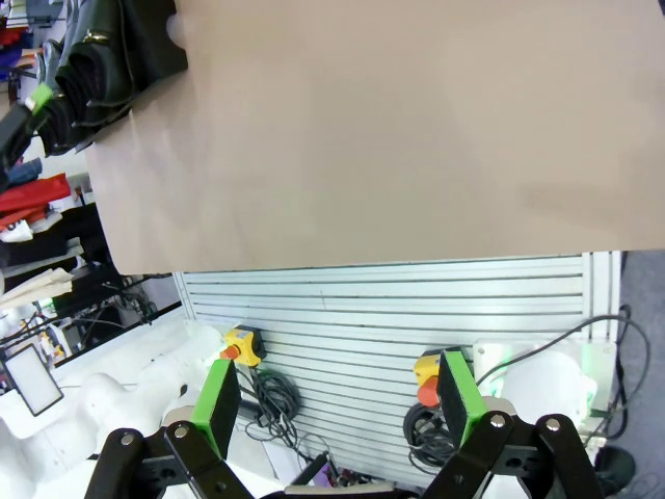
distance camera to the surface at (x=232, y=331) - 89.1 centimetres.
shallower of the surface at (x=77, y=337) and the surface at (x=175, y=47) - The surface at (x=175, y=47).
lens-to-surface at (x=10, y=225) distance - 132.6 centimetres.
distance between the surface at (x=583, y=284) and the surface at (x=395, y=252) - 29.0 centimetres.
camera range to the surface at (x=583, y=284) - 46.3 centimetres.
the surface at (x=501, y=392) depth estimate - 52.1 centimetres.
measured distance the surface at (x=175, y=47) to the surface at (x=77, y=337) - 378.1 centimetres.
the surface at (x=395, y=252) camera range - 46.5 centimetres.
